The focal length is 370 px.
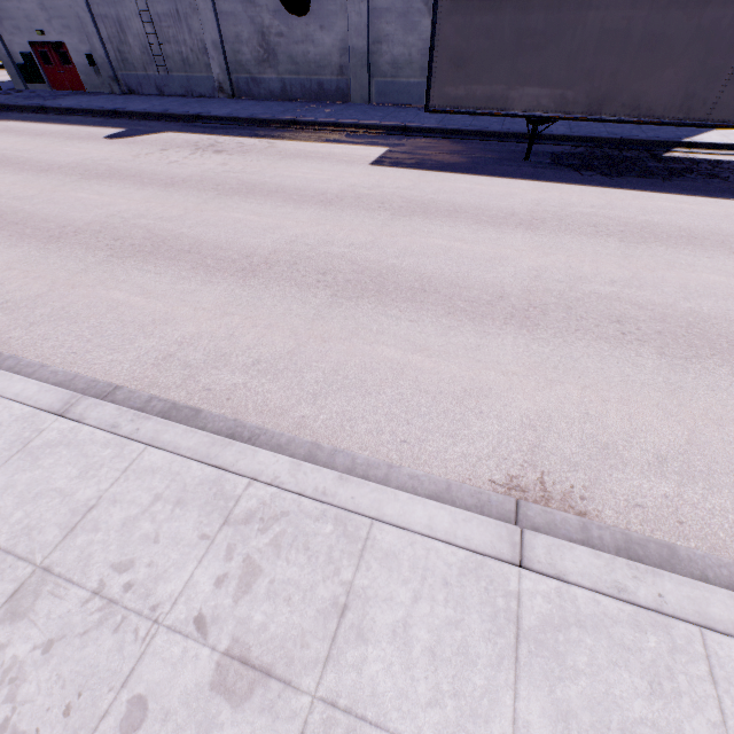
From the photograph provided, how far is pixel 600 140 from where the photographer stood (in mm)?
13180

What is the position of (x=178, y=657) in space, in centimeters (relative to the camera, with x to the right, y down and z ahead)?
(-133, 205, 259)

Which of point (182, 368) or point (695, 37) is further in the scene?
point (695, 37)

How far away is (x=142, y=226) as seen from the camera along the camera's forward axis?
340 inches

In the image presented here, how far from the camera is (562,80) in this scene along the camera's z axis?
33.9ft

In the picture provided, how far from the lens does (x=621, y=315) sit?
230 inches

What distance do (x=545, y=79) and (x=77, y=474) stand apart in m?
14.0

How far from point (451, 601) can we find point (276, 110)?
21089 millimetres

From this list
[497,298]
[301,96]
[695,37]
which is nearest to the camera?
[497,298]

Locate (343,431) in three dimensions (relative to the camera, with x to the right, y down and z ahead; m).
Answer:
(-0.28, 0.76, 4.30)

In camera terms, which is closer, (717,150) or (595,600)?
(595,600)

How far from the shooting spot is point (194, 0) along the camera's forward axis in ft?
60.0

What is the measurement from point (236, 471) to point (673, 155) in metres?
16.5

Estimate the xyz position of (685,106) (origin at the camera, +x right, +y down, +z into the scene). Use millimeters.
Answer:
(8509, -6976, 9812)

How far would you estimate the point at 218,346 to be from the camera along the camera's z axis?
544 centimetres

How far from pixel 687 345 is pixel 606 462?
110 inches

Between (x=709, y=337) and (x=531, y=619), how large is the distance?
5.24 m

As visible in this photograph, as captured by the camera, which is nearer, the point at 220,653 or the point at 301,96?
the point at 220,653

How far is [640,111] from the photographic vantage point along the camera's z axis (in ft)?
33.4

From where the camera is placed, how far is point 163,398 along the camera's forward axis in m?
4.62

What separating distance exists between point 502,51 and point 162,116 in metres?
16.1

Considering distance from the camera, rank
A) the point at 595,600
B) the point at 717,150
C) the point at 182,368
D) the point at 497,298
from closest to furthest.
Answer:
the point at 595,600, the point at 182,368, the point at 497,298, the point at 717,150

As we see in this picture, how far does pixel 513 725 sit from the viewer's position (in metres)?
2.32
